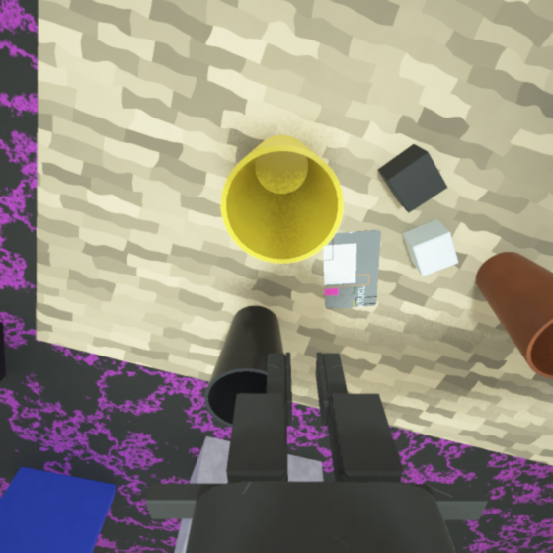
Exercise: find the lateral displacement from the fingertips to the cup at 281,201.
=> Left 0.9 cm.
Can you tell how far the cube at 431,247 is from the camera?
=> 31.1 cm.
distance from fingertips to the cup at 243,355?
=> 14.6 cm.
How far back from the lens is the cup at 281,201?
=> 30.4 cm.
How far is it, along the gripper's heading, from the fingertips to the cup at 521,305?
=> 11.5 cm.
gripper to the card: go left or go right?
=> Right.
